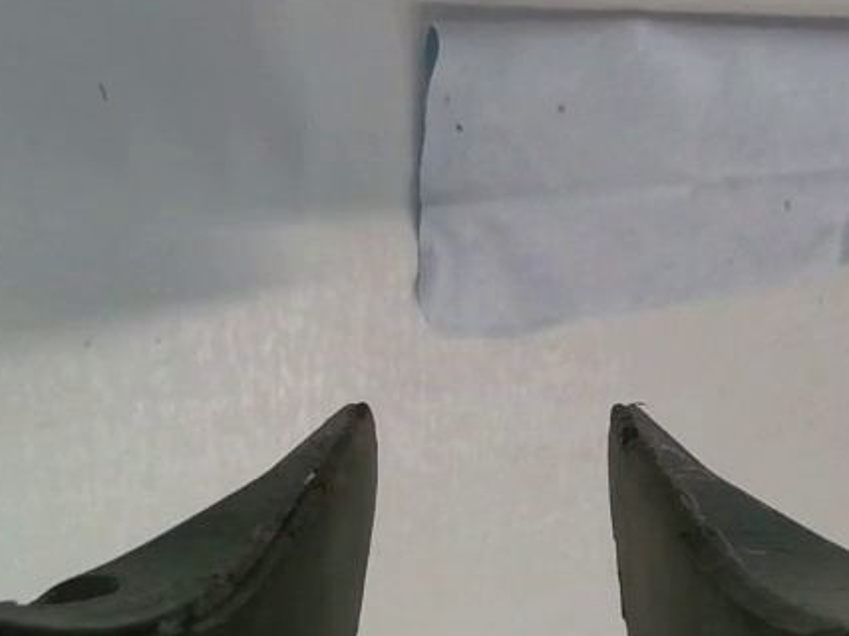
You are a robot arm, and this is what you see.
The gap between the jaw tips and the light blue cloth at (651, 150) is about 8.6 centimetres.
